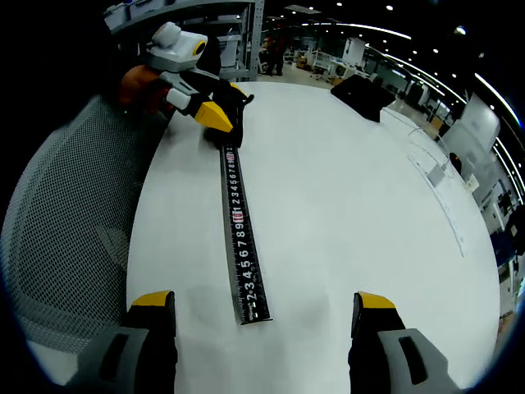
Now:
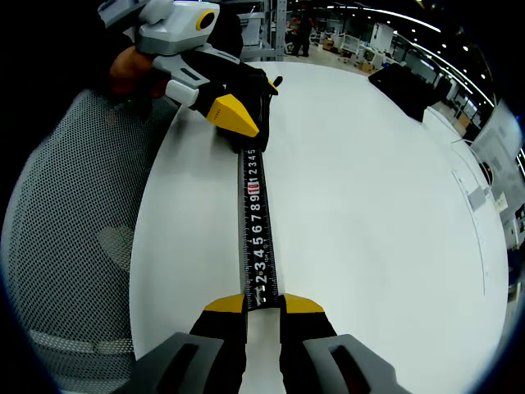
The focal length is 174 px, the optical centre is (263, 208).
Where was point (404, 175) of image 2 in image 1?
[358, 161]
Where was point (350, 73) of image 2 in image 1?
[316, 88]
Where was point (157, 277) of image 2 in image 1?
[154, 242]
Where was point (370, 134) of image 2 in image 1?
[327, 133]
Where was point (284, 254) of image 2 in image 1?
[256, 216]
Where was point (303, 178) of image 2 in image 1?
[269, 166]
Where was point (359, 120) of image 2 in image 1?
[318, 124]
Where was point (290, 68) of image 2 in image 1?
[262, 87]
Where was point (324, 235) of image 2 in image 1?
[287, 202]
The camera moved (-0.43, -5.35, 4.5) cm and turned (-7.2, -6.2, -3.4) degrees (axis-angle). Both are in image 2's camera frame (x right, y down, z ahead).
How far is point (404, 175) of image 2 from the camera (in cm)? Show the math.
Match in image 1: (358, 161)
Lens distortion: too large to triangulate
Depth by eye ≈ 18.2 cm
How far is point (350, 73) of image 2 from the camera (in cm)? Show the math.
Match in image 1: (316, 88)
Lens distortion: too large to triangulate
Depth by eye ≈ 34.5 cm
